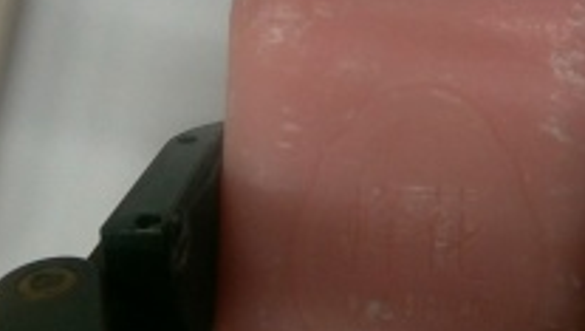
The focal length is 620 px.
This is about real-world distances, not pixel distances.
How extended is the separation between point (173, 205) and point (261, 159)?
1.4 cm

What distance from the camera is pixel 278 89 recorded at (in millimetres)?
80

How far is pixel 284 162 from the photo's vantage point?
3.21 inches

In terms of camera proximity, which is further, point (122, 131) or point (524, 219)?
point (122, 131)

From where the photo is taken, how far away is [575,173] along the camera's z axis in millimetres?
79

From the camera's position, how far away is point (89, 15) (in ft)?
0.518

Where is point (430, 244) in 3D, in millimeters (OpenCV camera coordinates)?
(18, 10, 80)

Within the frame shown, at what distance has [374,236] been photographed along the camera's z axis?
0.266ft

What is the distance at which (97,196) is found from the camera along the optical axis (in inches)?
6.23

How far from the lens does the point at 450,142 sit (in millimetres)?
79

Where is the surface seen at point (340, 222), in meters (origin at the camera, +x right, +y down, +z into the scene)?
(0.006, 0.007, 0.081)

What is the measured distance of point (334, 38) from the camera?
0.258 feet

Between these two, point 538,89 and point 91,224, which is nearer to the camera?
point 538,89

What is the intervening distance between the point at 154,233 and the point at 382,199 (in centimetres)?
2.9

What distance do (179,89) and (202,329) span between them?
8.7 centimetres

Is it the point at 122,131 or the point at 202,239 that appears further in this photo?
the point at 122,131

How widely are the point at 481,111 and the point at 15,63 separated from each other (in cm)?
12.5

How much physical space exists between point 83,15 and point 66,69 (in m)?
0.014

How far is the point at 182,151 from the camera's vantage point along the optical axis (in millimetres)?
89

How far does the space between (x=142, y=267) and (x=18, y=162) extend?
102 millimetres

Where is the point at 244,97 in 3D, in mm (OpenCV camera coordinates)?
(-6, -9, 81)
